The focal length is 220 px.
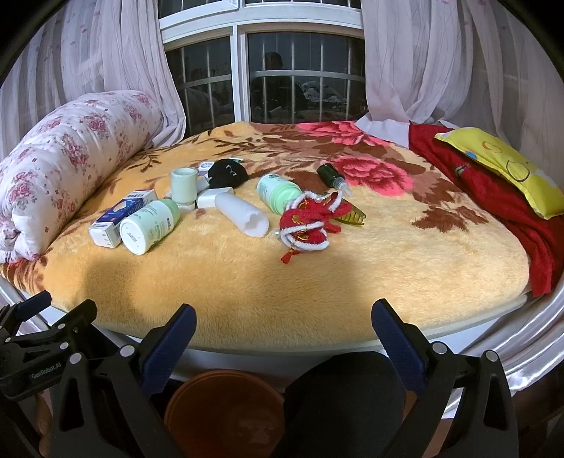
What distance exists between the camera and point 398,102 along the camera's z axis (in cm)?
48.9

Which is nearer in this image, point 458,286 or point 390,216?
point 458,286

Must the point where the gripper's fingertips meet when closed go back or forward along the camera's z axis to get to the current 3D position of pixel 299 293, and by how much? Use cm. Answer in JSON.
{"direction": "forward", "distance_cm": 4.7}

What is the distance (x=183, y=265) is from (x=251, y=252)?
6.9 cm

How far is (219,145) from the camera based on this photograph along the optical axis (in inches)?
21.97

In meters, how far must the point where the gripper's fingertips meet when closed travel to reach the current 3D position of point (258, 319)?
0.052

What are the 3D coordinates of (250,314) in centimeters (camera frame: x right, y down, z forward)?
(-2.8, 5.7, 17.0)

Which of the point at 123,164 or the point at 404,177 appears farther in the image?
the point at 123,164

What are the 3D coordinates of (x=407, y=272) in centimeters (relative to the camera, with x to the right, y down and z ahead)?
(11.8, 2.6, 18.2)

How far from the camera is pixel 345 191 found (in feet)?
1.142

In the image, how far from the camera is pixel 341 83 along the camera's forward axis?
0.651 m

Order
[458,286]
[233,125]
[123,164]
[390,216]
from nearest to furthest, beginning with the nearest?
[458,286], [390,216], [123,164], [233,125]

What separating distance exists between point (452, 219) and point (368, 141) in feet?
1.341

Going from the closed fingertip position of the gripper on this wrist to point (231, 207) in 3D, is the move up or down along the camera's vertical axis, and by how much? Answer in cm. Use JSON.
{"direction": "up", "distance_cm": 7.9}

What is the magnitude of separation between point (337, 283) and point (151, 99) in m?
0.855

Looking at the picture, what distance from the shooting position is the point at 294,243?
0.192 meters

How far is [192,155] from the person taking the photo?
0.515 m

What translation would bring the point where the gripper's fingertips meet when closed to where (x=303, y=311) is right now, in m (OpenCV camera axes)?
(0.015, 0.018, 0.040)

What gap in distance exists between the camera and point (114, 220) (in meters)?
0.218

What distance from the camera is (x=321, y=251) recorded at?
0.209m

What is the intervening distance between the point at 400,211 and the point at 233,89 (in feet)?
2.134

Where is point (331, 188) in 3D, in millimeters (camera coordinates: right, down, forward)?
(84, -99, 370)

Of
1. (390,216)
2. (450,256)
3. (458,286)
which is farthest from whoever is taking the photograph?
(390,216)

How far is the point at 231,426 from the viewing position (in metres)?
0.392

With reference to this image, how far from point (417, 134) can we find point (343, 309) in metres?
0.643

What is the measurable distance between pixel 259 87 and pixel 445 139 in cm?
67.6

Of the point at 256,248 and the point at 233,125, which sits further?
the point at 233,125
